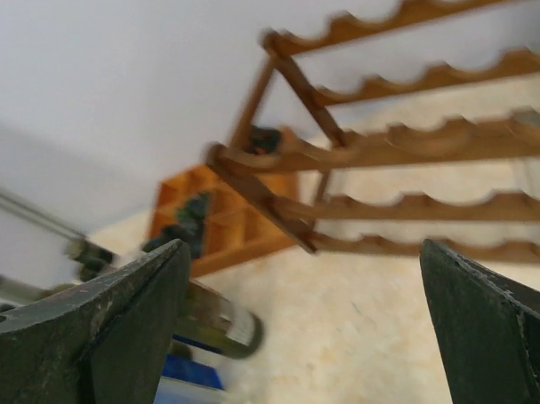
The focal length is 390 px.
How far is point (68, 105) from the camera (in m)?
0.724
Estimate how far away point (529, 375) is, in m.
0.076
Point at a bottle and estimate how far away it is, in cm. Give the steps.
Pixel: (219, 328)
Edges: (212, 351), (229, 301)
Span in the image = sqrt((229 - 212)^2 + (351 - 301)^2) = 53 px
Real span: about 7.0 cm
Distance = focal length * real span / span in the image = 390 * 7.0 / 53 = 51.5 cm
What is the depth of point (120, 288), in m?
0.094
